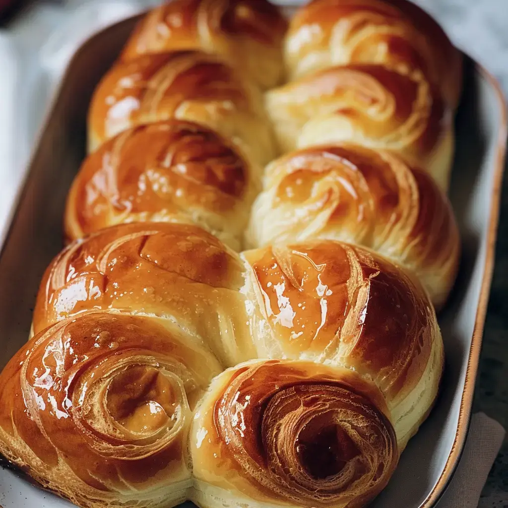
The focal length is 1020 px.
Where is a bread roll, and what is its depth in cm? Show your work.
Pixel: (153, 283)
Edges: (48, 267), (243, 298)
Apparent size = √((243 − 48)² + (298 − 267)²) = 197 px
Real size ≈ 7.8 cm
Distance from the camera = focal length × real size ÷ apparent size = 1020 × 7.8 ÷ 197 = 40.4 cm
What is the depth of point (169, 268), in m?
0.403
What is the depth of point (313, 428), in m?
0.365
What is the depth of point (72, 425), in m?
0.365
